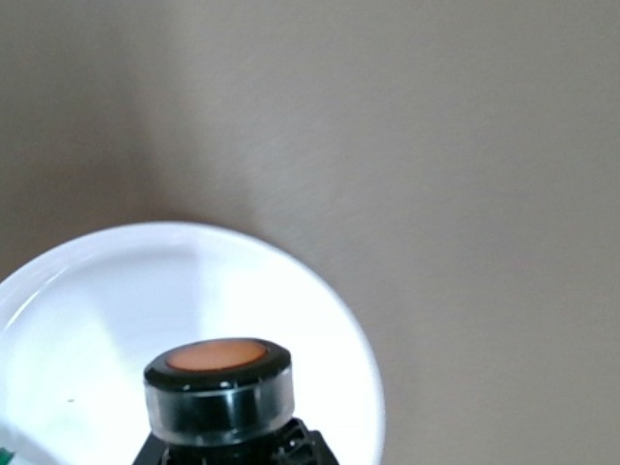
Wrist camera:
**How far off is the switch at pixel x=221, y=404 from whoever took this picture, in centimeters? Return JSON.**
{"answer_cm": 10.0}

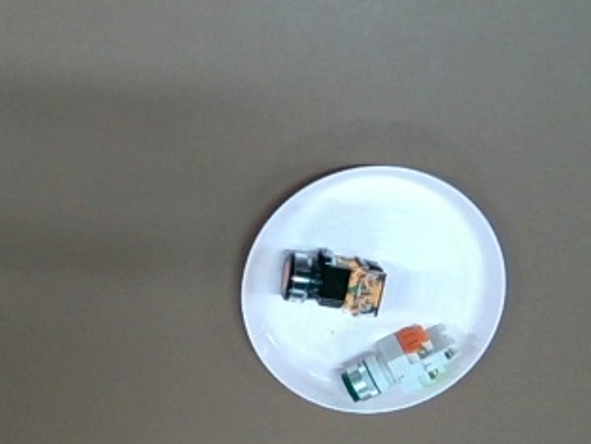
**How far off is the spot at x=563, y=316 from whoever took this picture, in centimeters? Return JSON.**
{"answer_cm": 56.0}

